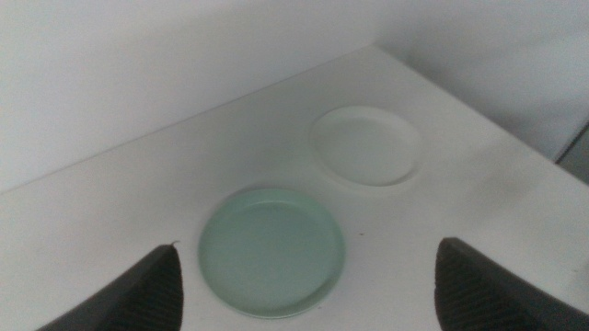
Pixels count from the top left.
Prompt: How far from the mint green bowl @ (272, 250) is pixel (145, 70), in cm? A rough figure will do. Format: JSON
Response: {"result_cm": 31}

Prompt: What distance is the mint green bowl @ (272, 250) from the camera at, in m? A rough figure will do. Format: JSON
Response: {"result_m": 0.55}

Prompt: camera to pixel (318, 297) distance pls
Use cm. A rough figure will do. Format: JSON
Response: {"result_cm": 50}

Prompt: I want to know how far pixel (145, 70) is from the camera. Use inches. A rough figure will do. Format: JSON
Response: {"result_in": 24}

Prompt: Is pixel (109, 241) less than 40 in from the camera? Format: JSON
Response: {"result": true}

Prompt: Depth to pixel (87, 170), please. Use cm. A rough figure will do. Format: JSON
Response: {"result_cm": 62}

